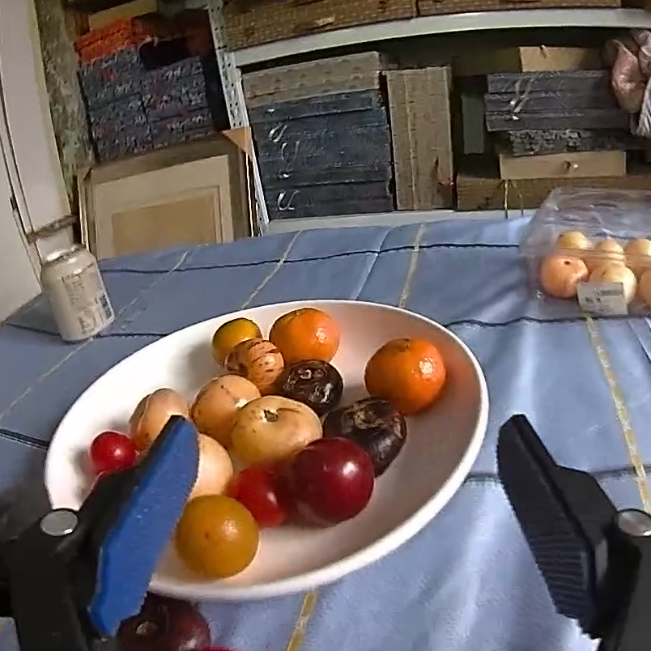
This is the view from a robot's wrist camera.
Is the 7cm finger gap too small to fit the dark red fruit seen at <334, 474>?
Answer:
no
If the dark red fruit seen at <334, 474> marks the destination, how far should the white plate seen at <297, 558> travel left/right, up/down and forward/back as the camera sees it?
Answer:
right 1.7cm, up 4.2cm, forward 0.1cm
